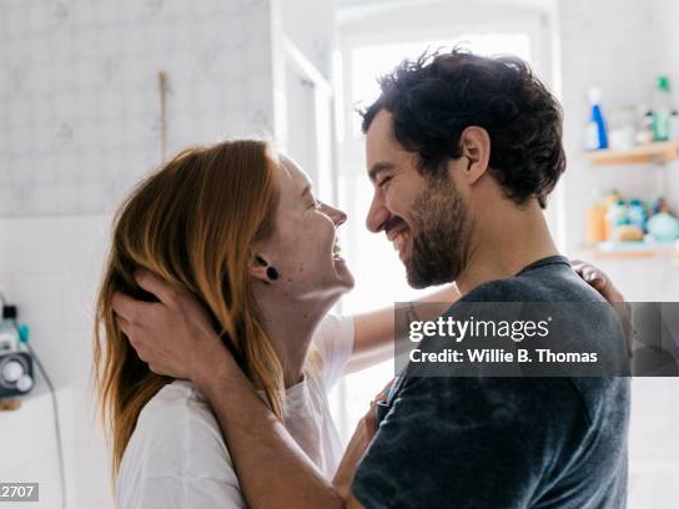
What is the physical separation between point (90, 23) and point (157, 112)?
348mm

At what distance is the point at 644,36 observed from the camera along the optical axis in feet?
9.55

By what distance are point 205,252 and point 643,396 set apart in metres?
2.43

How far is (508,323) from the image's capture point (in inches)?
31.8

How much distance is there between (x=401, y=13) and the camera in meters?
3.32

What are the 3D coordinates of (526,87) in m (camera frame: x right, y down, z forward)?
(0.28, -0.25, 1.02)

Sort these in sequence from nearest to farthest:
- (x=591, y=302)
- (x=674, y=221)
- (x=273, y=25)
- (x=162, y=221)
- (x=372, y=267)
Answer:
(x=591, y=302), (x=162, y=221), (x=273, y=25), (x=674, y=221), (x=372, y=267)

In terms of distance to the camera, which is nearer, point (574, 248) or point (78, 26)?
point (78, 26)

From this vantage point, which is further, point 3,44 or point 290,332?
point 3,44

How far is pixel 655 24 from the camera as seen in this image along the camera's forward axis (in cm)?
288

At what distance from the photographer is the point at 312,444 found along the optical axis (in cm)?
115

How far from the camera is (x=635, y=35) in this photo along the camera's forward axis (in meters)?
2.92

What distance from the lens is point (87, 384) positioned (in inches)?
77.8

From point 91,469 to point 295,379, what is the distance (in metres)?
1.12

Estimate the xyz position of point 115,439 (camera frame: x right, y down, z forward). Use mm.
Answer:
(-349, 288, 1039)

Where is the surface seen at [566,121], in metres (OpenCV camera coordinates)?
(0.98, -0.58, 2.94)

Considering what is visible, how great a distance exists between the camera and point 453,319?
82 centimetres

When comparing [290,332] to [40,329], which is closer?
[290,332]

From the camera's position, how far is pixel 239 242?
3.29ft

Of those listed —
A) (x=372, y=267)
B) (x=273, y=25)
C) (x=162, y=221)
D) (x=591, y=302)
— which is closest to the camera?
(x=591, y=302)

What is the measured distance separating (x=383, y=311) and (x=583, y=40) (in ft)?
6.49

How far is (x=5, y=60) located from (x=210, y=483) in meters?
1.72

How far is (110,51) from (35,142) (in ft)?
1.20
